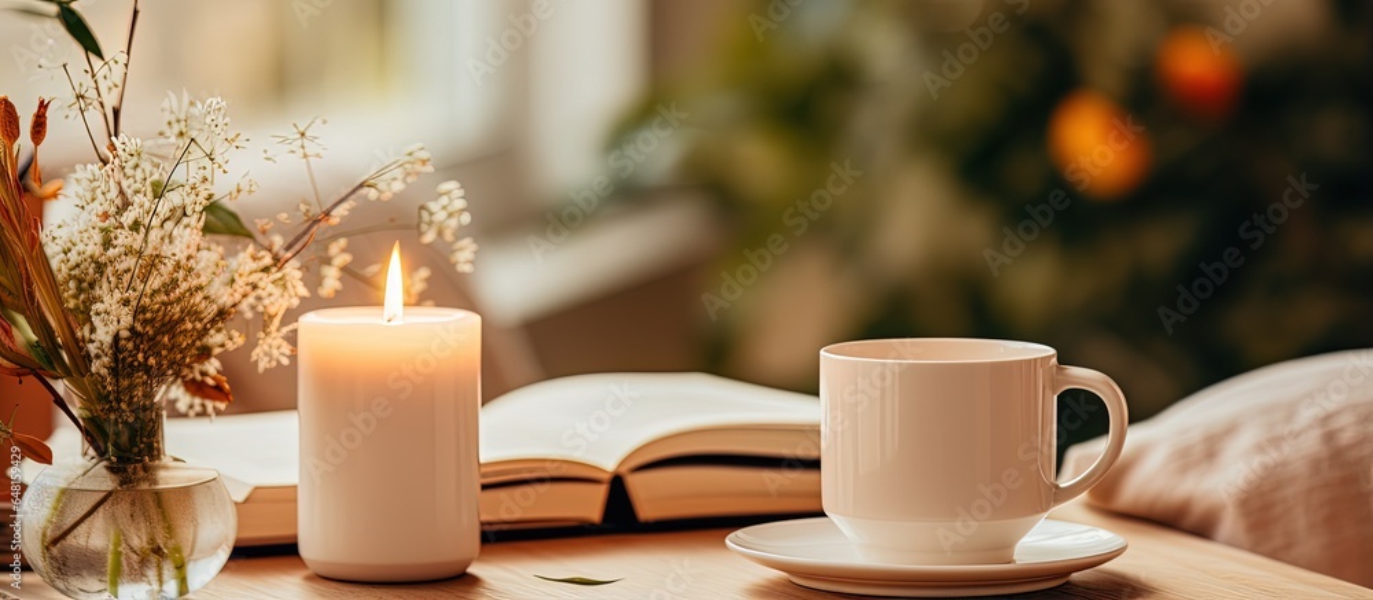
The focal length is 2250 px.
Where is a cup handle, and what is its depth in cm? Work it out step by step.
Pixel: (1112, 434)
Opposite edges: (1088, 489), (1096, 371)
Span in pixels = sqrt((1096 - 1088)**2 + (489 - 371)**2) = 118 px
Physical span ~ 4.5 cm
Distance from the camera = focal length * physical span / span in pixels = 2250 * 4.5 / 118 = 85.8 cm
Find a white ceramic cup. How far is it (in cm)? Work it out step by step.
Pixel: (949, 444)
Opposite edges: (820, 460), (1125, 424)
Span in pixels = sqrt((1125 - 820)**2 + (460 - 424)**2) = 307 px
Physical span ~ 11.4 cm
Distance from the camera = focal length * physical span / span in pixels = 2250 * 11.4 / 307 = 83.6 cm
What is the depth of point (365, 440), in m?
0.856
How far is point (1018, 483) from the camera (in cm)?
83.4
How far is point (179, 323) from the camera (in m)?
0.815
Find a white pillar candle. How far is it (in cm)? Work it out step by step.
Pixel: (389, 442)
Opposite edges: (389, 580), (394, 269)
Span in pixels = sqrt((394 - 389)**2 + (580 - 269)**2) = 311 px
Physical span ~ 11.9 cm
Distance from the camera = focal length * physical span / span in pixels = 2250 * 11.9 / 311 = 86.1 cm
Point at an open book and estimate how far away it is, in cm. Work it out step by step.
Pixel: (564, 451)
Opposite edges: (59, 451), (817, 445)
Span in pixels = sqrt((817 - 59)**2 + (451 - 445)**2) = 758 px
Physical span ~ 33.6 cm
Distance from the camera = focal length * physical span / span in pixels = 2250 * 33.6 / 758 = 99.7 cm
